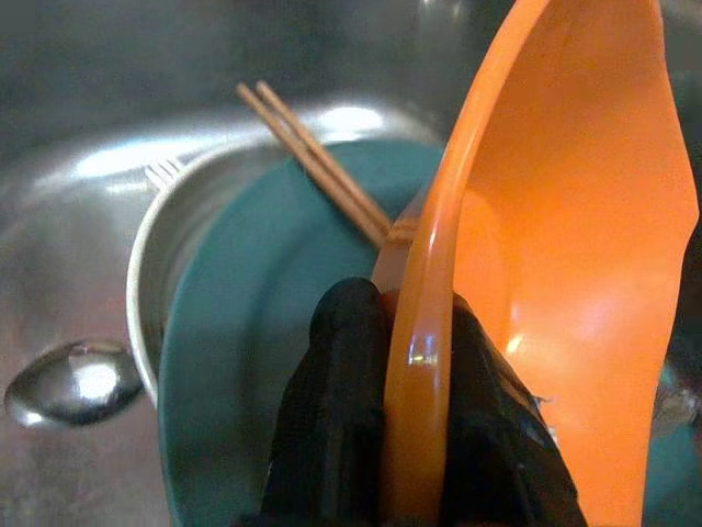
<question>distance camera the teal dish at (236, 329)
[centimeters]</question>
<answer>15.5 cm</answer>
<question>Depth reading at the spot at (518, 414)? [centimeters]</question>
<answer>6.0 cm</answer>
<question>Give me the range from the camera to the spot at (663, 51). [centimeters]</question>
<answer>13.2 cm</answer>
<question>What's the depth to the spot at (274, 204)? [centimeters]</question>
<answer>17.7 cm</answer>
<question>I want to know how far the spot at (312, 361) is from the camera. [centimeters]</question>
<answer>6.9 cm</answer>
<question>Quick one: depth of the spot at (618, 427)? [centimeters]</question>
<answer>17.6 cm</answer>
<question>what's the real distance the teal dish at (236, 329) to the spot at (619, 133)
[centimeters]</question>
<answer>15.3 cm</answer>
